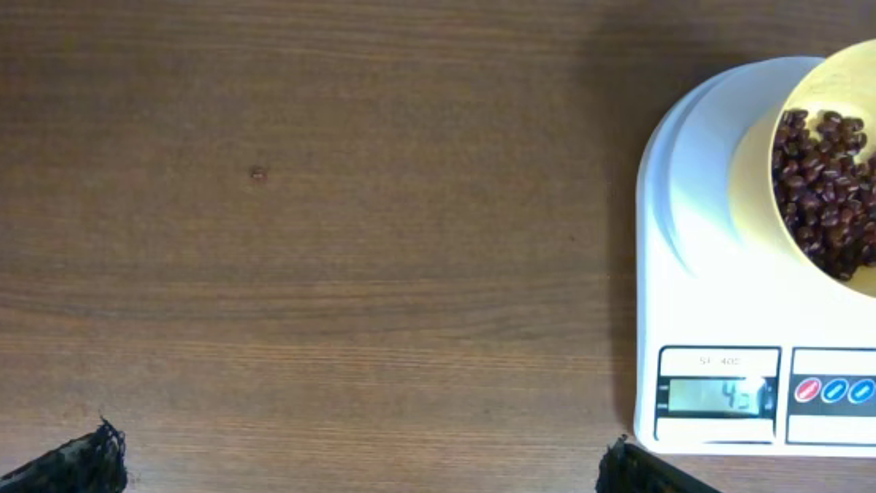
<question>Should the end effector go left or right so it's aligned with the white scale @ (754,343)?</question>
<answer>right</answer>
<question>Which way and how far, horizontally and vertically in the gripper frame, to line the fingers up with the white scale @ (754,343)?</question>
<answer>right by 21.5 cm and down by 8.1 cm</answer>
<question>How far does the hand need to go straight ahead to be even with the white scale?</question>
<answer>around 17.1 cm</answer>
